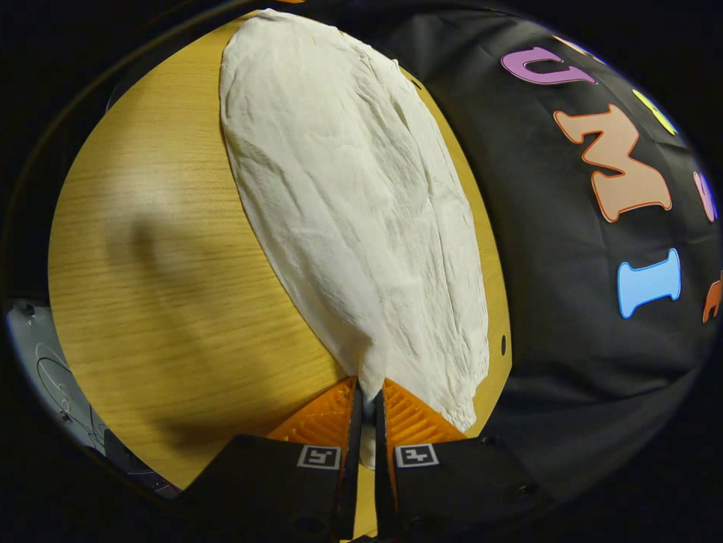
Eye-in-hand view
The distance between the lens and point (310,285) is 13 cm.
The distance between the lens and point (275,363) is 11 cm.
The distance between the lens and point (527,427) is 51 cm.
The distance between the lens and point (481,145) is 61 cm.
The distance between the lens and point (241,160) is 11 cm.
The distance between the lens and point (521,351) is 63 cm.
